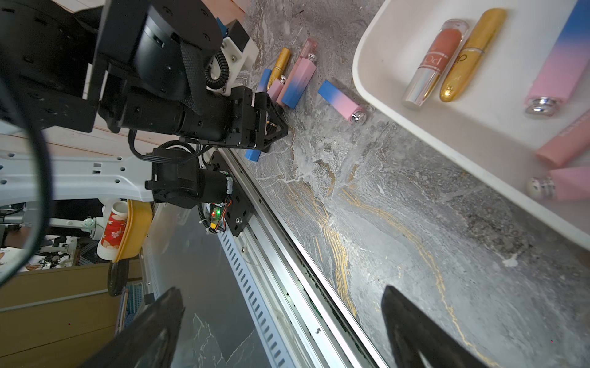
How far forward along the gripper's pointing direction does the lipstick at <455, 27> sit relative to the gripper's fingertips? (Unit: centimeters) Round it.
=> Looks like 17 centimeters.
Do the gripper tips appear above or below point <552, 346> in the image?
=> The gripper tips appear above point <552, 346> in the image.
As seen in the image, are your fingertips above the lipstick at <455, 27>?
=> No.
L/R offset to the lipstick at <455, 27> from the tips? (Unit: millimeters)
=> Something like 158 millimeters right.
